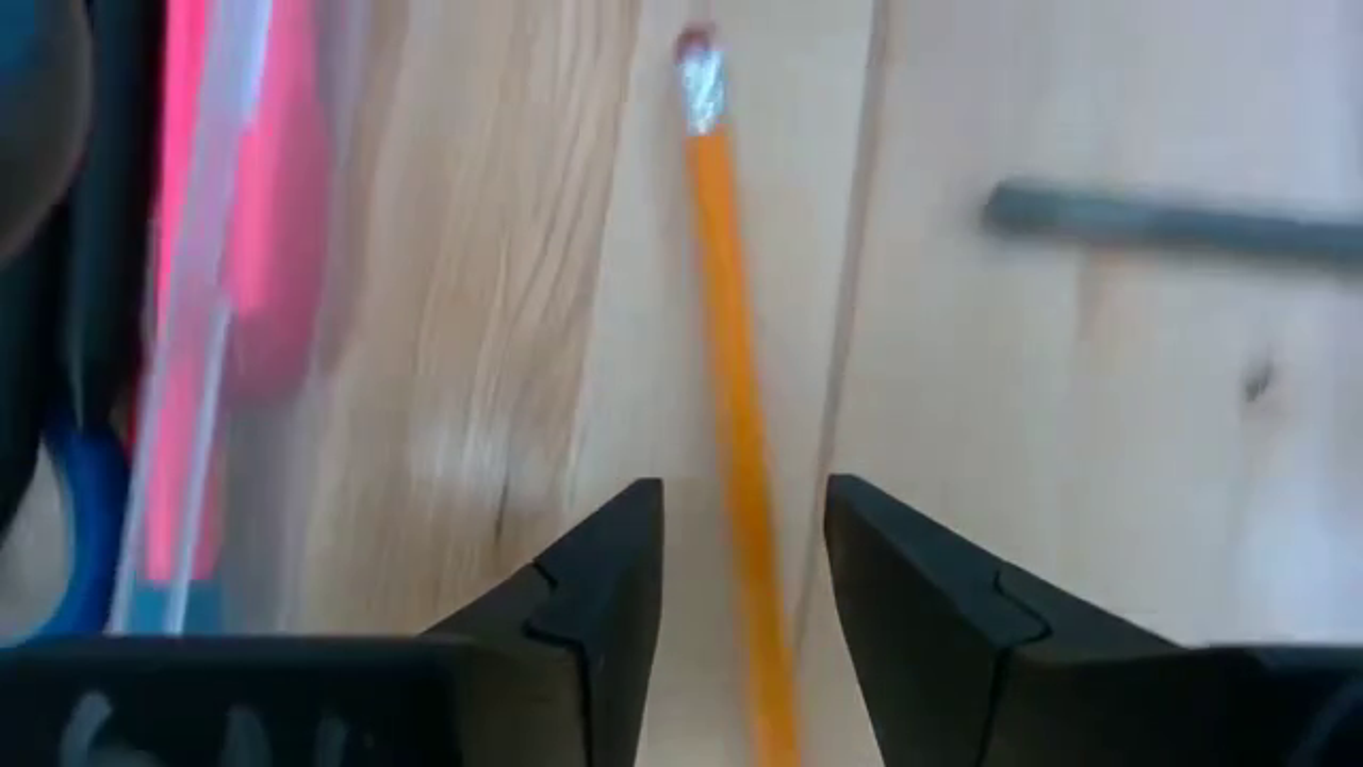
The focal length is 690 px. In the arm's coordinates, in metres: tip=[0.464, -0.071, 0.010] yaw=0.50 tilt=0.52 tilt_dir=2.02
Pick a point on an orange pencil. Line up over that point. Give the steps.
Orange pencil: pixel (733, 405)
Where the gripper would land: (743, 510)
Error right in the picture ≈ -0.002 m
Error up in the picture ≈ 0.018 m
Picture right, in the arm's axes = (cos(yaw), sin(yaw)) = (cos(0.50), sin(0.50)) = (0.878, 0.479)
Picture up, in the arm's axes = (-sin(yaw), cos(yaw)) = (-0.479, 0.878)
Move = error right · picture right + error up · picture up = -0.002 · (0.878, 0.479) + 0.018 · (-0.479, 0.878) = (-0.010, 0.015) m
Goal = tip + move = (0.464, -0.071) + (-0.010, 0.015) = (0.454, -0.056) m
Length of the move = √((-0.010)² + 0.015²) = 0.018 m
Lined up before moving (within 0.02 m)? 0.018 < 0.02, so yes
